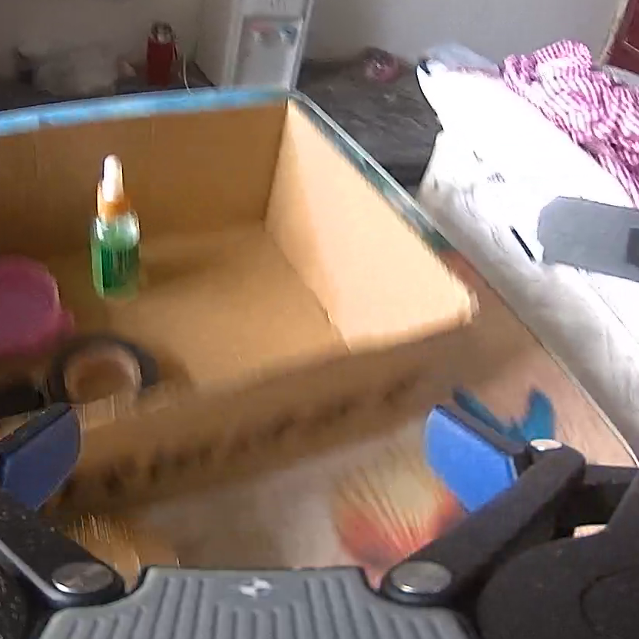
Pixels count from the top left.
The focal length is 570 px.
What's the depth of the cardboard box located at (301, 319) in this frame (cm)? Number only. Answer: 40.5
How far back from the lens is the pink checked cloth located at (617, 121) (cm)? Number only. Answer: 53.2
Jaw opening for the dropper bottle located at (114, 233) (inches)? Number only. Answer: 1.2
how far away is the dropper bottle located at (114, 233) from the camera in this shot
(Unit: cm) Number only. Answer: 35.8
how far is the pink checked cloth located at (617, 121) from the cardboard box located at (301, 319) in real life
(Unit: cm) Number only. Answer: 44.7
